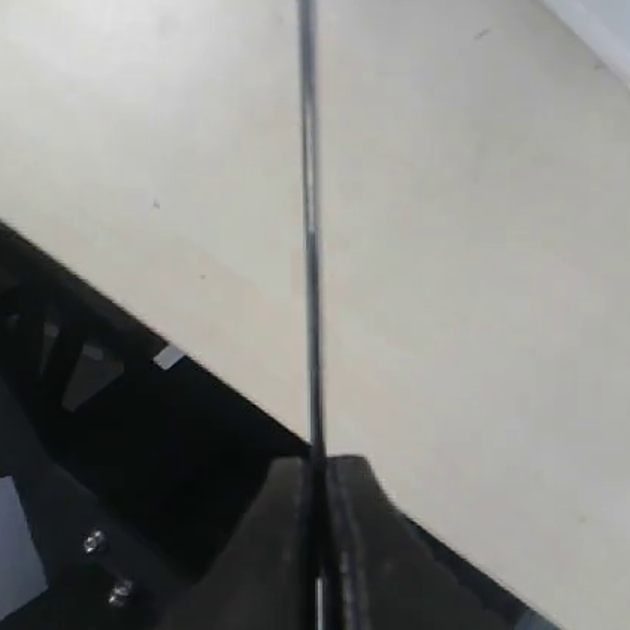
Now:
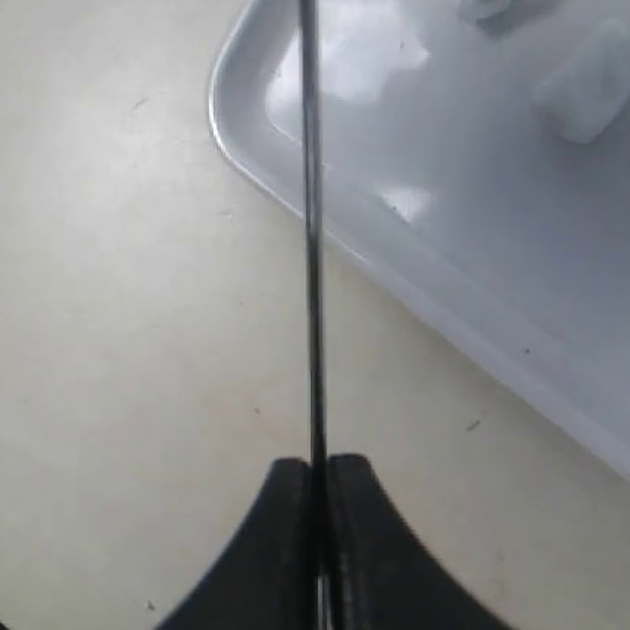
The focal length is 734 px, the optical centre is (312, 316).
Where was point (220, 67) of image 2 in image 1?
out of view
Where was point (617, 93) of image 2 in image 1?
out of view
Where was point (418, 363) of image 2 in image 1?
out of view
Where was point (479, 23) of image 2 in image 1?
out of view
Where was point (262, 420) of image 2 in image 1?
[283, 24]
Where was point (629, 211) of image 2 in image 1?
out of view
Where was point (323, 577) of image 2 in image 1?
on the gripper
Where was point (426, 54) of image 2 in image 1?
out of view
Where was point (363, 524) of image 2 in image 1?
on the gripper
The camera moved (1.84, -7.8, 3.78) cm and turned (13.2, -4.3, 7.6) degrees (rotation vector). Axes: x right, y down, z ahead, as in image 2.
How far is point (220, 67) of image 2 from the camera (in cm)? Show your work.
Same point in image 1: out of view, so can't triangulate
Estimated depth ≈ 26.4 cm
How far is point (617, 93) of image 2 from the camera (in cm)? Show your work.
Same point in image 1: out of view, so can't triangulate
Estimated depth ≈ 19.4 cm
